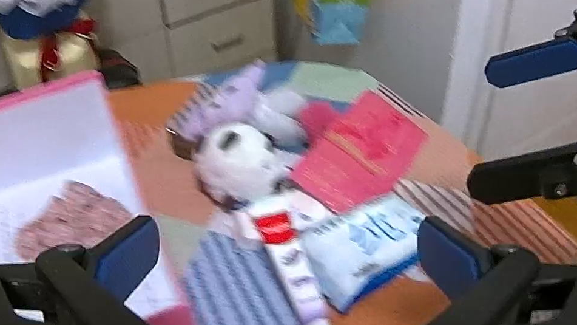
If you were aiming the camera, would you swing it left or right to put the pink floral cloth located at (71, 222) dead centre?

Left.

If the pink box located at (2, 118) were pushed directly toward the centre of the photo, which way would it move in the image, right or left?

Right.

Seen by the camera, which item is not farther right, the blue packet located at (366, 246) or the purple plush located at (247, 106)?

The purple plush.

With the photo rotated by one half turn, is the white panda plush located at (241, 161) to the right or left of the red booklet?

Right.

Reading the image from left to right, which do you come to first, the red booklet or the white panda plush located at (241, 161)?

The white panda plush.

